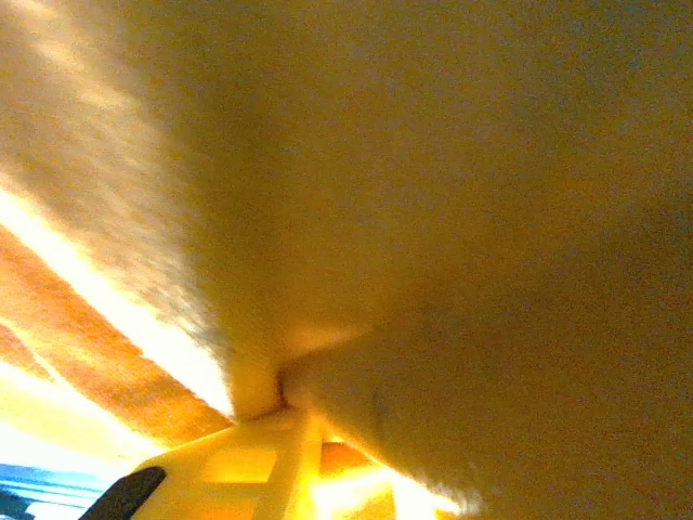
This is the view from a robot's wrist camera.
[INFO] the spot at pixel (245, 390) depth (from camera) (millimetres): 85
[INFO] the spot at pixel (617, 316) z-depth (millimetres): 55
[INFO] the spot at pixel (321, 352) range from camera (millimetres): 76
[INFO] camera range to the spot at pixel (318, 360) (millimetres): 77
[INFO] the spot at pixel (339, 380) distance to camera (millimetres): 75
[INFO] distance between the spot at pixel (318, 360) and the spot at pixel (392, 446) (millimetres): 19
[INFO] the spot at pixel (328, 424) range from camera (millimetres): 77
